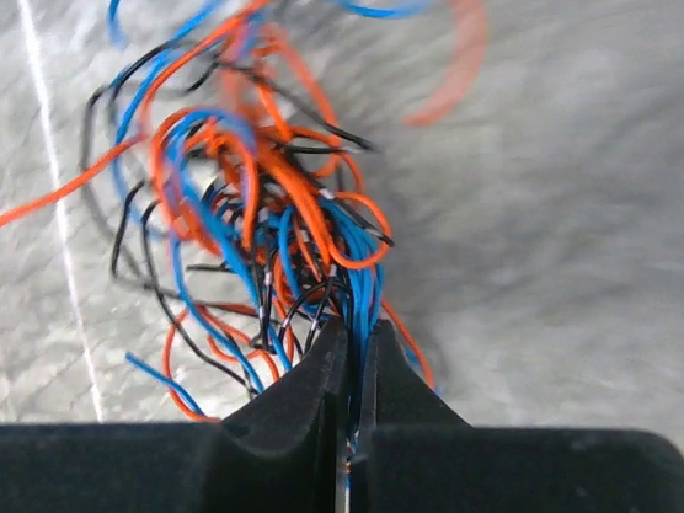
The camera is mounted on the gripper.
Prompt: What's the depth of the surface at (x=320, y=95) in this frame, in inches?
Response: 6.1in

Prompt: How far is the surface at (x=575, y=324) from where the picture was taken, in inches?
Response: 6.1in

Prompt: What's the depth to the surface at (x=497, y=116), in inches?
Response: 5.7in

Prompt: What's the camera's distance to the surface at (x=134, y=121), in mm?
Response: 171mm

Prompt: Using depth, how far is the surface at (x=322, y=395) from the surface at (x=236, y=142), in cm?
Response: 7.4cm

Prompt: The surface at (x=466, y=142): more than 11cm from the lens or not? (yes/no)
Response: yes

